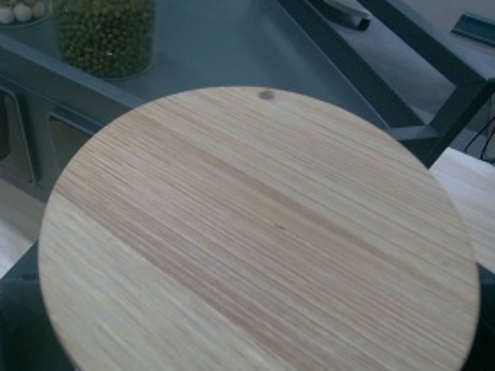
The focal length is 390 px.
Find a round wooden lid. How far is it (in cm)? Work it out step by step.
Pixel: (259, 260)
Endpoints: (39, 252), (471, 252)
Apparent size = 471 - 39 = 432 px
Real size ≈ 7.8 cm
Distance from the camera = focal length · real size / apparent size = 390 · 7.8 / 432 = 7.0 cm
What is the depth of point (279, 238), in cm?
7.1
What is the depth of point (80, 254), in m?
0.069
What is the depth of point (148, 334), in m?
0.061
